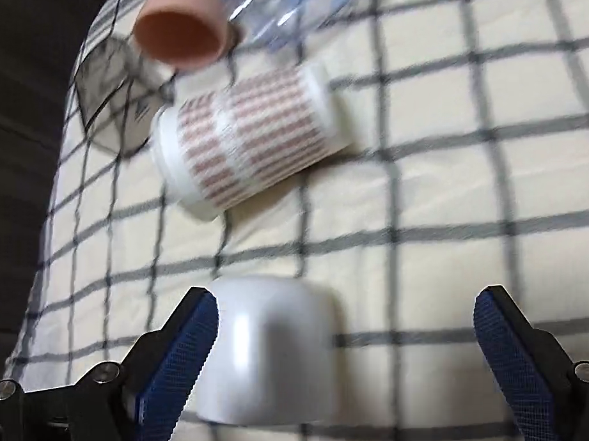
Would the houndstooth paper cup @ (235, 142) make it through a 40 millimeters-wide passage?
No
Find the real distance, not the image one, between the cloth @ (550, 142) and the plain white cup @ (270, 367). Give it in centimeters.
18.1 centimeters
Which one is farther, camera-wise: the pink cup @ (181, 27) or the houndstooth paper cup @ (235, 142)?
The pink cup
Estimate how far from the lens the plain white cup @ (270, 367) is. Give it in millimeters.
167 millimeters
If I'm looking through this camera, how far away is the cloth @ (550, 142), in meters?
0.188 meters
